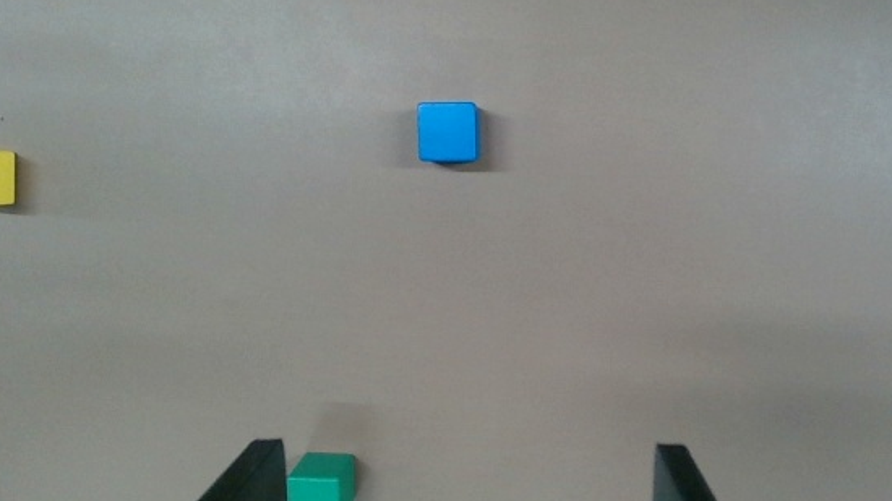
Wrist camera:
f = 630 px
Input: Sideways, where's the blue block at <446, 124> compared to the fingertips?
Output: 4.6 cm left
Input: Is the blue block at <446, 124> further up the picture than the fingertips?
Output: yes
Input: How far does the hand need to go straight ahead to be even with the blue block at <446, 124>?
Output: 38.4 cm
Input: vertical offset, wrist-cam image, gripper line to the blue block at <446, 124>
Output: 10.7 cm up
